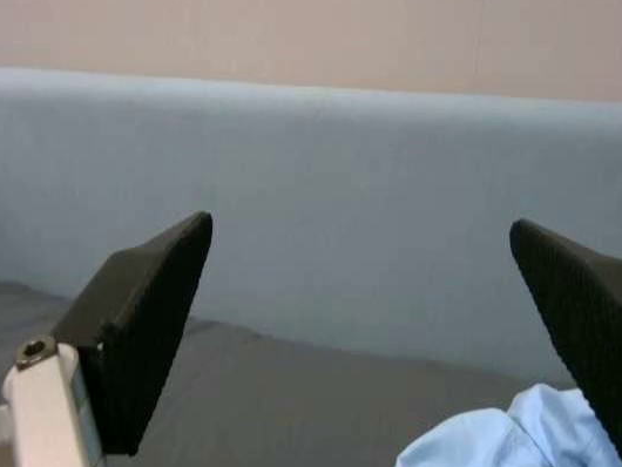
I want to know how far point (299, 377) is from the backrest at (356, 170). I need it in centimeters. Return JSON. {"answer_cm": 28.7}
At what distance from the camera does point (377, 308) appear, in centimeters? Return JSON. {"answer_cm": 71.1}
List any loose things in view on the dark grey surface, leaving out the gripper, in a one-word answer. Cloth
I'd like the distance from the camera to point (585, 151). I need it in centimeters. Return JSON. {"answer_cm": 60.8}
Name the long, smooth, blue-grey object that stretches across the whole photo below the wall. a padded backrest or headboard
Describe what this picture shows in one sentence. Two black gripper fingers reach over a dark grey fabric surface, with a crumpled pale blue cloth at the lower right and a blue-grey padded backrest against a beige wall behind.
